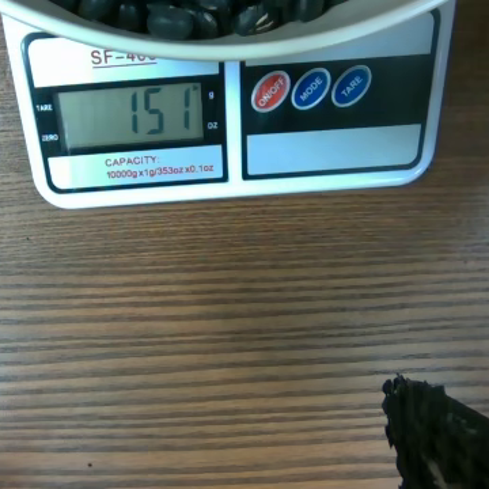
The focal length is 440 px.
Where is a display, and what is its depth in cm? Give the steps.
Pixel: (139, 114)
Endpoints: (60, 121), (201, 111)
Apparent size = √((201 - 60)² + (121 - 111)²) = 141 px
True size ≈ 5.1 cm
Depth = focal length × true size / apparent size = 440 × 5.1 / 141 = 15.9 cm
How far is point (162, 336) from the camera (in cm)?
20.2
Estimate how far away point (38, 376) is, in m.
0.21
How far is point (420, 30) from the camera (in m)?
0.15
